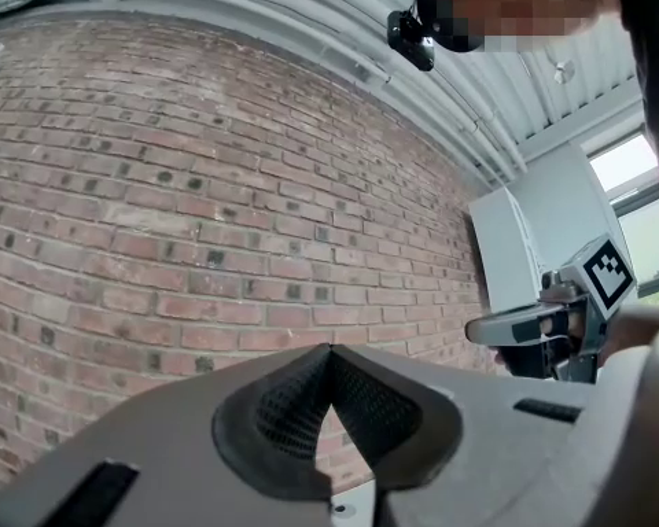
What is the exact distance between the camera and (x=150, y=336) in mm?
336

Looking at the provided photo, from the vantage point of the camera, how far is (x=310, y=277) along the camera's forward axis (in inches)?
21.91

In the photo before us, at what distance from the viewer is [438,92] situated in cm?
97.9

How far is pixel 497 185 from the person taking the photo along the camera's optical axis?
192.4cm

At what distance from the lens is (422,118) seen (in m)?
1.236

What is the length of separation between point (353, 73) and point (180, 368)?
1599 mm

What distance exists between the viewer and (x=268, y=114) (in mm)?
602

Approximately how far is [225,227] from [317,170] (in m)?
0.364

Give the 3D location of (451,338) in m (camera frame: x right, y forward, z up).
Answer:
(0.541, 0.833, -0.343)

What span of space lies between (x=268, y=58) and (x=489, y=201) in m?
1.448

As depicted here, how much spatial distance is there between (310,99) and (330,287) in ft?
2.609

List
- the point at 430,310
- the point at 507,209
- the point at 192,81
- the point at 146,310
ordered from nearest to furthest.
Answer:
1. the point at 146,310
2. the point at 192,81
3. the point at 430,310
4. the point at 507,209

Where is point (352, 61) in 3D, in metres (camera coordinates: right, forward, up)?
(0.141, 0.918, 1.222)

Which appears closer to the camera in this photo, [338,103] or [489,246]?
[338,103]

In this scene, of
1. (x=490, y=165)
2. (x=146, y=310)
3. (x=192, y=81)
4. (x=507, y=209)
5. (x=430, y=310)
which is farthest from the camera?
(x=490, y=165)

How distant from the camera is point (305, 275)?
0.549m

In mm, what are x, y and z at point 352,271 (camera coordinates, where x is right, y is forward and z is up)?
(70, 633, -24)

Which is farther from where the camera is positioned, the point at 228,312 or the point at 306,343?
the point at 306,343

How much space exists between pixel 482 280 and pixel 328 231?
1.132m

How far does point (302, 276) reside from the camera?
54.5 centimetres

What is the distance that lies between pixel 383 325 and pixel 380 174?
61.9cm

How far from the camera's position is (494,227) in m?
1.021

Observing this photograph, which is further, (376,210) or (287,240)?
(376,210)
